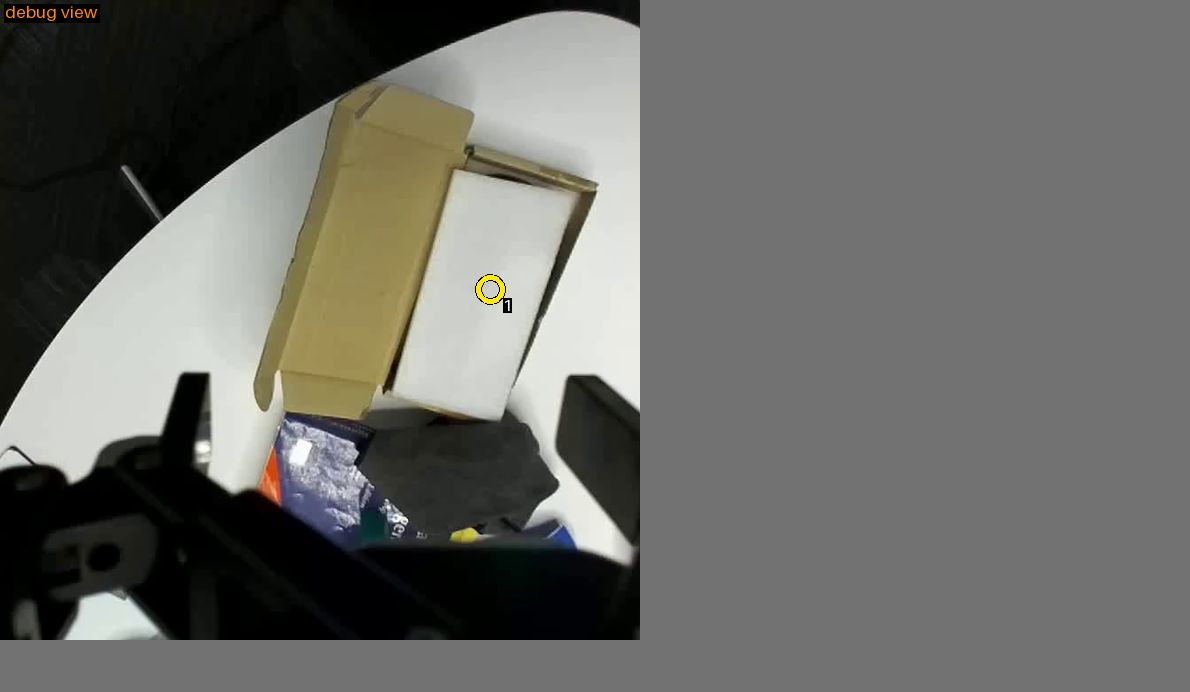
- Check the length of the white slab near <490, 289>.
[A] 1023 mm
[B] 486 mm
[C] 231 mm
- C
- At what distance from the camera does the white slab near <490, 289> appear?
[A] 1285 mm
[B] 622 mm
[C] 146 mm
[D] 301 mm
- B
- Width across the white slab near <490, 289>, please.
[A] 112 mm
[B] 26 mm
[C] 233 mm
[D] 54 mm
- A
